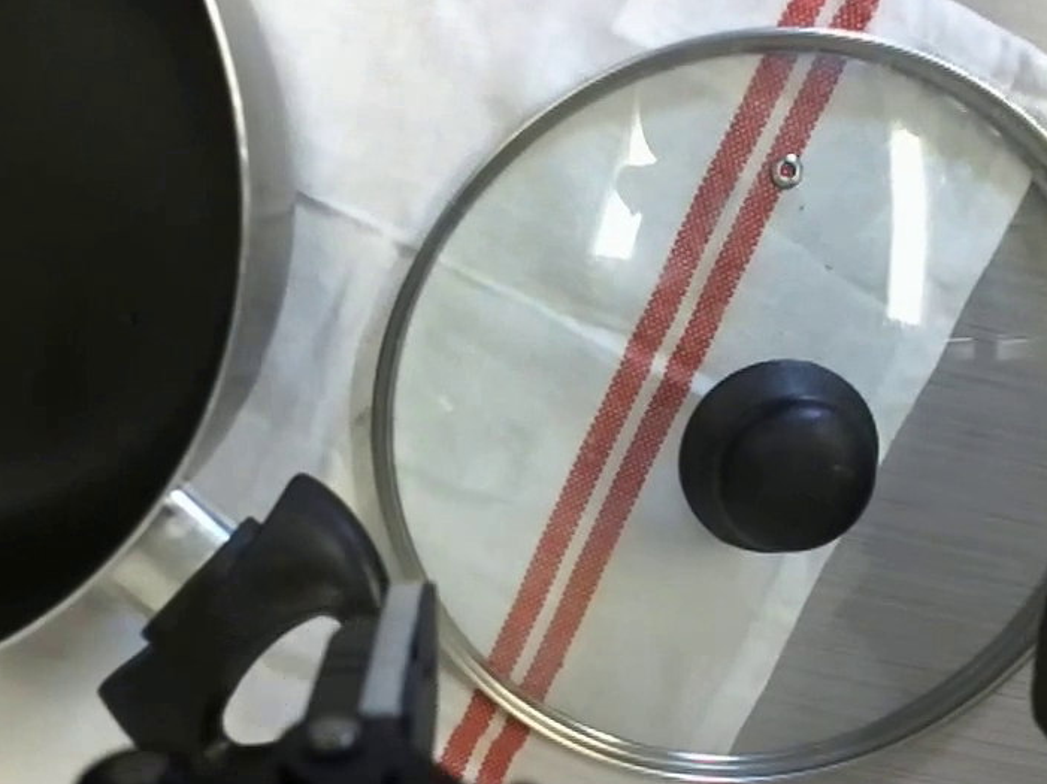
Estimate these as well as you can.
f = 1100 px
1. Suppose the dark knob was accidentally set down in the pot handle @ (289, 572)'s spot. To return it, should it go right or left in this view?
right
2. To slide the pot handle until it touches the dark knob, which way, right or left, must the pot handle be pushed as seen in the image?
right
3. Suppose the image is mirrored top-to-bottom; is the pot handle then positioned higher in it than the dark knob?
yes
